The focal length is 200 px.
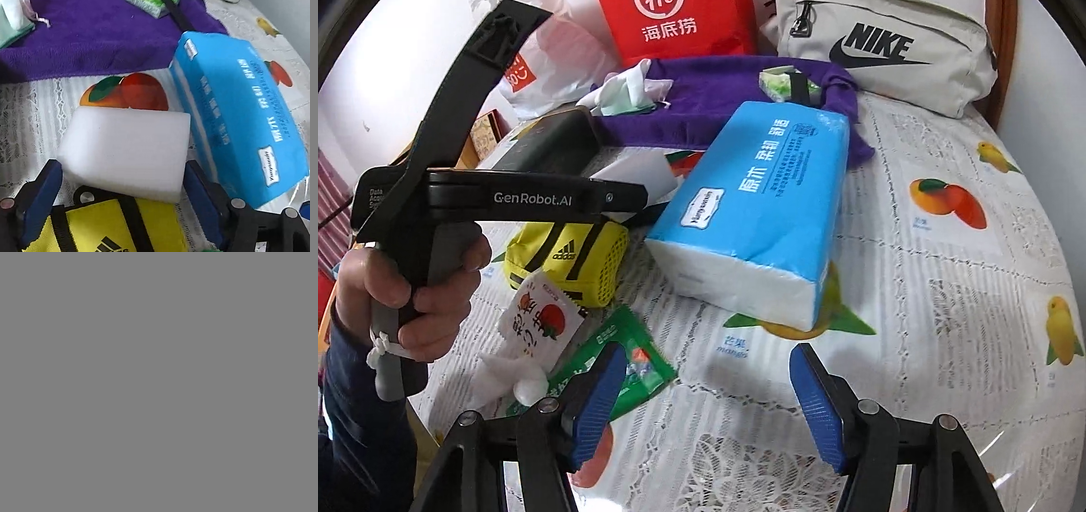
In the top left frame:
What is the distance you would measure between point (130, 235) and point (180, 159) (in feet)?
0.20

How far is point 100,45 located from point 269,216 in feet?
0.57

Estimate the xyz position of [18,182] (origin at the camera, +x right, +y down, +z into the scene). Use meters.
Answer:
(-0.104, 0.048, 0.127)

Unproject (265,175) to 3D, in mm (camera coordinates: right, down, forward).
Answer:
(77, 35, 121)

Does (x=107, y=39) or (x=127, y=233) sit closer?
(x=127, y=233)

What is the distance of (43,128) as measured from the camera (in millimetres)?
152

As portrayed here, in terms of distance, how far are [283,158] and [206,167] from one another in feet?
0.21

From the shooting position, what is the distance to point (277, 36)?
1.185ft

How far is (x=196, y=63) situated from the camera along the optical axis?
0.16 metres

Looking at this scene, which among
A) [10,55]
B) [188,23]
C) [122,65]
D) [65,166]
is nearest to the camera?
[65,166]

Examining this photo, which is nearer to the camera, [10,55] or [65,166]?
[65,166]

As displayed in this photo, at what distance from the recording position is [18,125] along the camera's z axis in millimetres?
145

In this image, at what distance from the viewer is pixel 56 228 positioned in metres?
0.10

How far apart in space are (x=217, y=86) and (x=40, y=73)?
156 millimetres

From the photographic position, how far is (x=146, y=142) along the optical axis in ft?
0.38

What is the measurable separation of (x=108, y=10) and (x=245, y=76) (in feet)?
0.65

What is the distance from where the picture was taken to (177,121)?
122 millimetres

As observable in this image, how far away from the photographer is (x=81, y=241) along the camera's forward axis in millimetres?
108

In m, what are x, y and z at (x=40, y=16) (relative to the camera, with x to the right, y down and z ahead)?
(-0.144, -0.141, 0.200)

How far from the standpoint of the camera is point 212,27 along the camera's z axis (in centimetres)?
22.3

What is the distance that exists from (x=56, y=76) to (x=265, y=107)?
189 mm

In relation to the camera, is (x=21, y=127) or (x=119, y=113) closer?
(x=119, y=113)

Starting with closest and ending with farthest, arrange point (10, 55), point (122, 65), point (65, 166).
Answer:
point (65, 166) → point (10, 55) → point (122, 65)
